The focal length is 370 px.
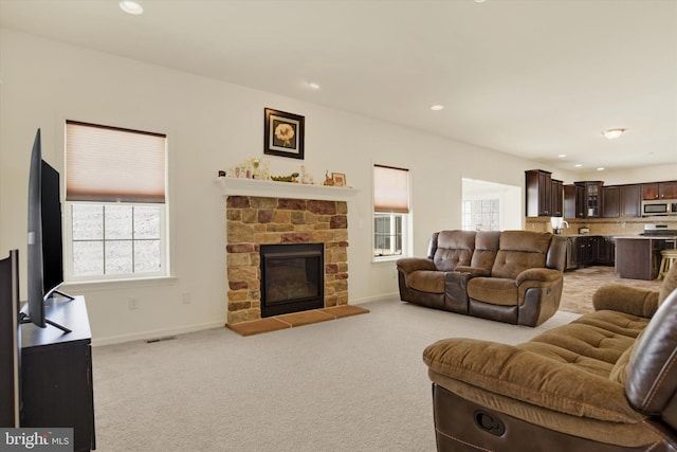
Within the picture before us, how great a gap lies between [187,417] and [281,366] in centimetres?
88

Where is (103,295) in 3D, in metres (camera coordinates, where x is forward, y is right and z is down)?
(3.47, -2.19, 0.65)

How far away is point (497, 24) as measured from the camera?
3008mm

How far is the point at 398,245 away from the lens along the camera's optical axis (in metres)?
6.27

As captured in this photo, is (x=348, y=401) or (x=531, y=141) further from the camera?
(x=531, y=141)

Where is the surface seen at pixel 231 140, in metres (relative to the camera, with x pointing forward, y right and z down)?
(4.27, -1.23, -0.98)

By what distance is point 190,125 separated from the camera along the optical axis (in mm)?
4000

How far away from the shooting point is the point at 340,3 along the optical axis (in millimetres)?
2734

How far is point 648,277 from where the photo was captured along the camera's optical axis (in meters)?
7.77

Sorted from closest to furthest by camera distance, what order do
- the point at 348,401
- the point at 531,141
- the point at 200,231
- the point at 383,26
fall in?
the point at 348,401
the point at 383,26
the point at 200,231
the point at 531,141

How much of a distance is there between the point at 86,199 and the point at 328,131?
2973 mm

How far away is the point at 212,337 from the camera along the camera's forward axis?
376cm

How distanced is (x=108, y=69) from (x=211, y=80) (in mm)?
981

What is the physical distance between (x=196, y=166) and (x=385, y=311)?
9.51ft

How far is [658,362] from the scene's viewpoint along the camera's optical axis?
1005 millimetres

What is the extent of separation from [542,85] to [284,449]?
452cm

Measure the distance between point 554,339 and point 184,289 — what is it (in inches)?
133

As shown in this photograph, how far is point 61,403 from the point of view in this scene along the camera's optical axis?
1.43 meters

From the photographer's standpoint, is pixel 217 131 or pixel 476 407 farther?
pixel 217 131

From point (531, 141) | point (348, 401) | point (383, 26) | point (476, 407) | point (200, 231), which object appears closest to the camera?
point (476, 407)

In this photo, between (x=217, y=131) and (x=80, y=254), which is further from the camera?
(x=217, y=131)

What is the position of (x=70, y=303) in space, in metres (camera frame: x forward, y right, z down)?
(2.30, -1.65, 0.48)

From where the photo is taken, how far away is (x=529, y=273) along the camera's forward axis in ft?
13.5
